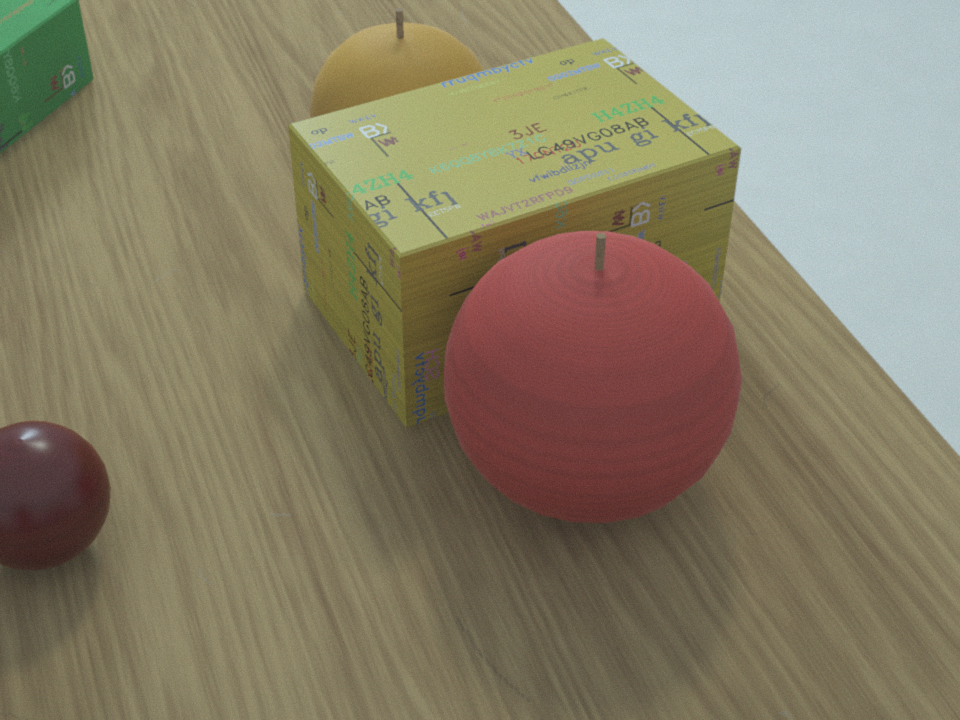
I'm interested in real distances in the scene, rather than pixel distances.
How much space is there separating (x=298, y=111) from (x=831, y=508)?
0.898ft

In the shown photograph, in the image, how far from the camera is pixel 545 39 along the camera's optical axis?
621 millimetres

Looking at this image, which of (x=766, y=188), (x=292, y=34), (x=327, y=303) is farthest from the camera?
(x=766, y=188)

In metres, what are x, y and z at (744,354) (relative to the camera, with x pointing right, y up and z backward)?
(0.084, 0.002, -0.466)

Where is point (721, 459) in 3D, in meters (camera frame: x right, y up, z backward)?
(0.071, -0.029, -0.430)

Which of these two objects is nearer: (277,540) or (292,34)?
(277,540)

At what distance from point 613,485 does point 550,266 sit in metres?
0.06

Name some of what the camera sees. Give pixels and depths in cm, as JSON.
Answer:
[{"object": "box", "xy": [492, 193], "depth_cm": 41.9}]

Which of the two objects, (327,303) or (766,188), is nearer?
(327,303)

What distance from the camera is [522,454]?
372 mm

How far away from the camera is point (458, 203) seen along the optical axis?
1.362 ft

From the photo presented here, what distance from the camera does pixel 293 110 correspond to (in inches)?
22.72

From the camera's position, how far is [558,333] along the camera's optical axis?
0.37m

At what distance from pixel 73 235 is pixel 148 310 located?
0.05 m

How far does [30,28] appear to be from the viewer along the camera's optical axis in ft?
1.81

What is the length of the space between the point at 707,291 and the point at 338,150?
0.12 m

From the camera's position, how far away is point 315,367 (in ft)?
1.51

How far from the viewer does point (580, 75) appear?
470mm
